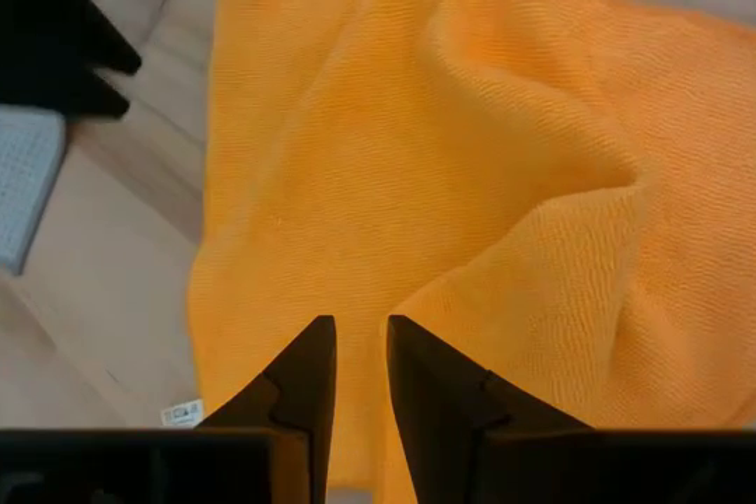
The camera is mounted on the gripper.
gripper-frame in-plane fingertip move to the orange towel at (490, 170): 6.7 centimetres to the right and 2.0 centimetres up
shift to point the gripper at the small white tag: 9.1 centimetres to the left and 11.9 centimetres down
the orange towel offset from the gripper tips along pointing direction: 11.3 centimetres
